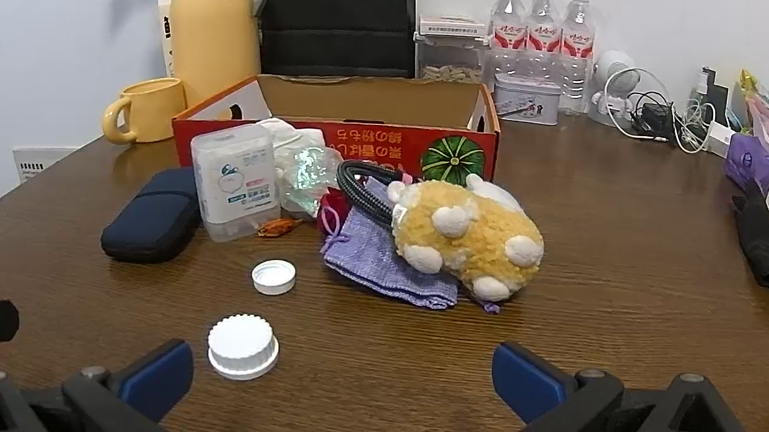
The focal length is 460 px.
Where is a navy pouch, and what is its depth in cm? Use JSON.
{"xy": [151, 218], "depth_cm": 35.8}
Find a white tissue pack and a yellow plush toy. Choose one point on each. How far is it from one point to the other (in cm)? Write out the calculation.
White tissue pack: pixel (235, 185), depth ≈ 35.5 cm
Yellow plush toy: pixel (468, 237), depth ≈ 27.2 cm
Offset in the image plane ≈ 16.5 cm
Depth offset = 35.5 - 27.2 = 8.3 cm
Total distance = sqrt(offset in the image plane^2 + depth offset^2) = sqrt(16.5^2 + 8.3^2) = 18.5 cm
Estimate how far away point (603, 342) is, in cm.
25.7
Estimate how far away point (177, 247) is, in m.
0.352
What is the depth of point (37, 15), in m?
0.941
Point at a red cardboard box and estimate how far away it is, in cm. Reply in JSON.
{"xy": [344, 143], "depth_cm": 42.3}
